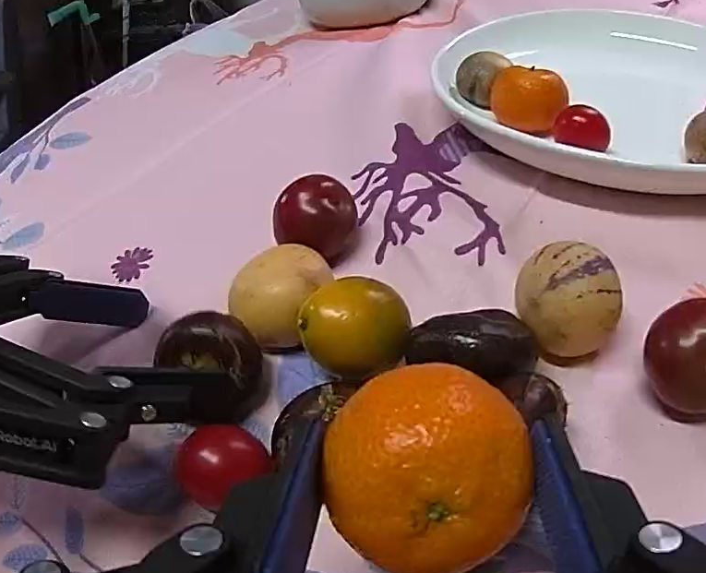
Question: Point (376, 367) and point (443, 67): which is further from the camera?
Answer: That's point (443, 67).

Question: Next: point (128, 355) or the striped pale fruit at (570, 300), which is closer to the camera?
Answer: Closer: the striped pale fruit at (570, 300)

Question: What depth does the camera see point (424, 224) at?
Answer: Around 10.1 inches.

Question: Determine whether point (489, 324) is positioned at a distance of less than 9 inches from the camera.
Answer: yes

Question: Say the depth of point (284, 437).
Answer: Estimated at 6.9 inches.

